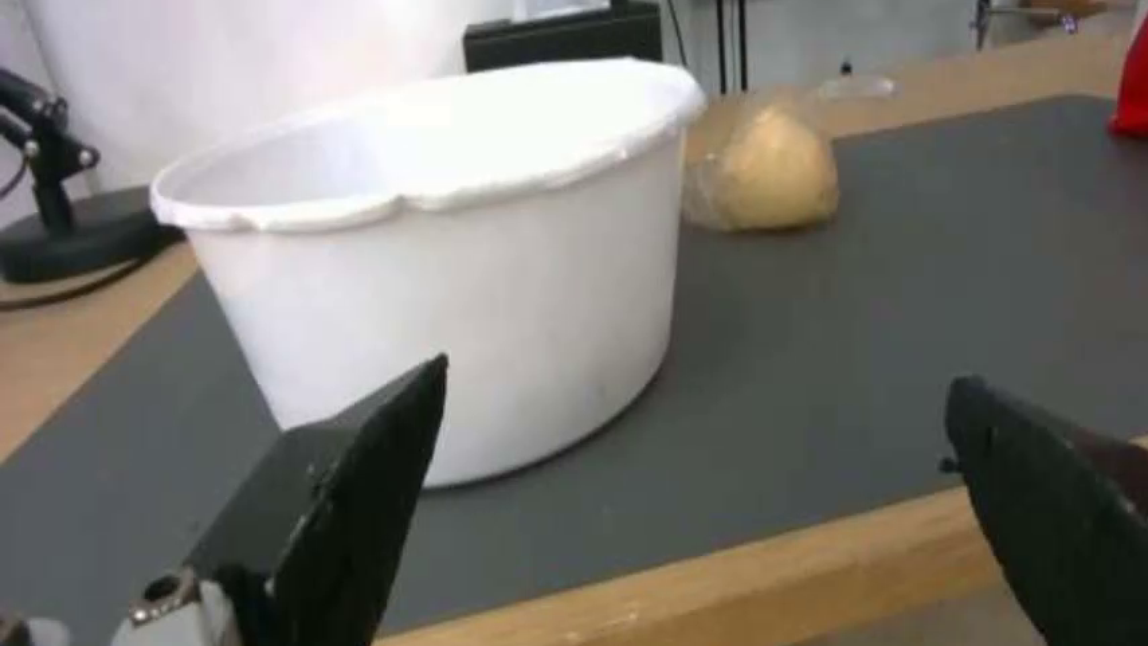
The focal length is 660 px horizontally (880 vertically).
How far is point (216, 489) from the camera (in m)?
0.276
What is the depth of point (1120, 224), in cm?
39.3
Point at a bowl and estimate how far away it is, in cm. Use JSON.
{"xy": [457, 262], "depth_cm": 22.0}
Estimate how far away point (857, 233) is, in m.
0.424
